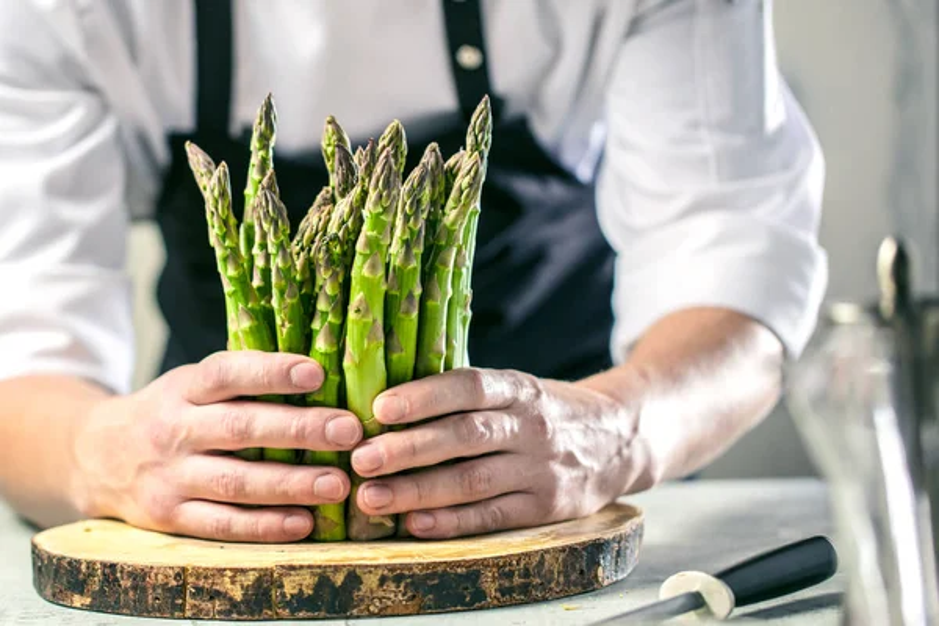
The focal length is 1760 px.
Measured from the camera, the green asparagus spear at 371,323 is 0.941 m away.
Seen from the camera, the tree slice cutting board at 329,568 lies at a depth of 0.886 m.
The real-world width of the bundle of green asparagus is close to 0.137 m.
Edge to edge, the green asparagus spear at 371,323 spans 0.018 m.
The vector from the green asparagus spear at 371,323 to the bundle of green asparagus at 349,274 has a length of 0.039 m.
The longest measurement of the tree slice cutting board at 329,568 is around 0.309 m.
